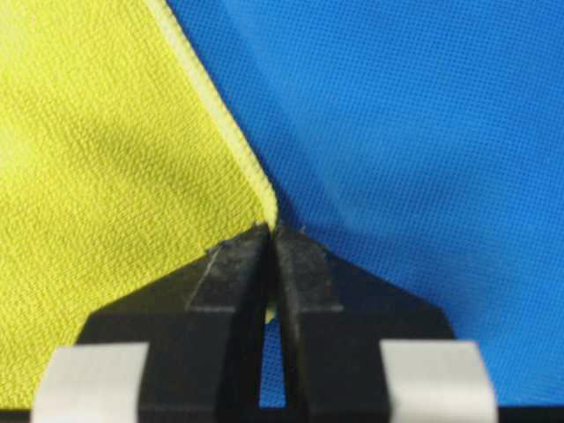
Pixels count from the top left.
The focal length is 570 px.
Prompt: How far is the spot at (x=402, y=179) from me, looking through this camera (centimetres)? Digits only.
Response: 16.8

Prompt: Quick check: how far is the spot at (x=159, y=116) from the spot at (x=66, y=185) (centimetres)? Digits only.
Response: 3.3

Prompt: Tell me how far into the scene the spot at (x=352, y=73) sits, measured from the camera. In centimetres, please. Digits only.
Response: 16.8

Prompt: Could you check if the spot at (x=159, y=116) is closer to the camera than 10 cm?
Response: nope

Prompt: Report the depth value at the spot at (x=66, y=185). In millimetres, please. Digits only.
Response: 162

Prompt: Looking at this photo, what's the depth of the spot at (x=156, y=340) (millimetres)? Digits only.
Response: 79

